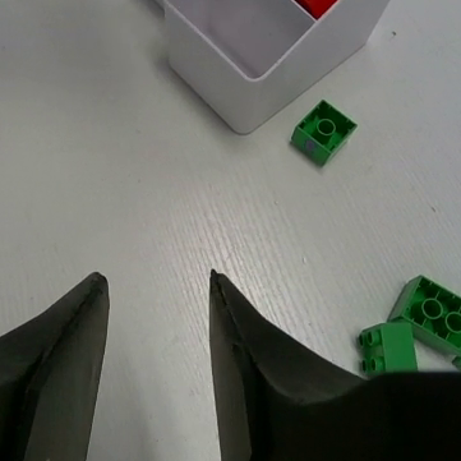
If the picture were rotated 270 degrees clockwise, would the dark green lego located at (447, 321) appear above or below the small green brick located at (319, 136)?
above

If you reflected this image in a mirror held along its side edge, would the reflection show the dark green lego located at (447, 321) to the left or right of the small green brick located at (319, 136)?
left

